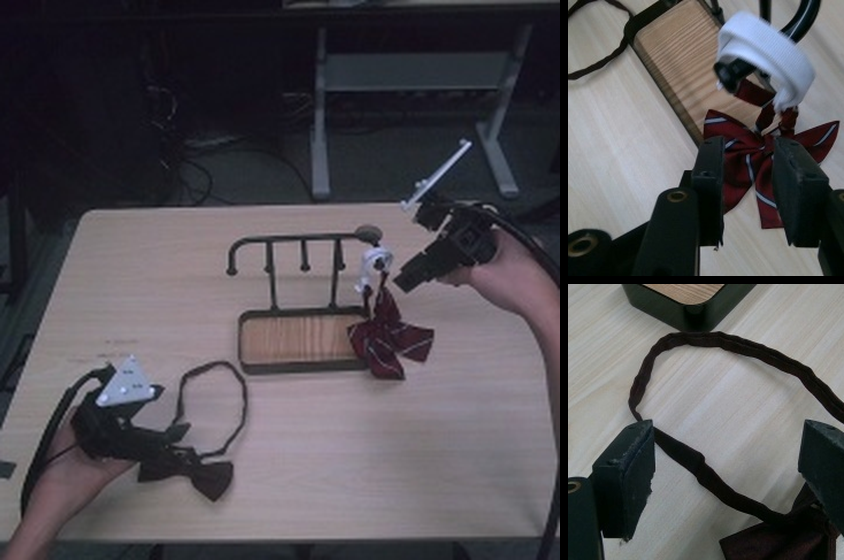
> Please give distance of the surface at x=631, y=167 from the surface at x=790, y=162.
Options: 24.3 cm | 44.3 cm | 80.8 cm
24.3 cm
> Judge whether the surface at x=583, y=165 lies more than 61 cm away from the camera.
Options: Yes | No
No
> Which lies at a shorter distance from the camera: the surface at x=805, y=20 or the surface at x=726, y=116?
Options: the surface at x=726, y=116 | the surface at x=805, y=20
the surface at x=805, y=20
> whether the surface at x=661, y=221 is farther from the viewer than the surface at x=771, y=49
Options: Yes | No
No
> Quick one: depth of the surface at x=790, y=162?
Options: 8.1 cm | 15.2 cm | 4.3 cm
8.1 cm
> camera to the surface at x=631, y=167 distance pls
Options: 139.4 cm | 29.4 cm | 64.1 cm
29.4 cm
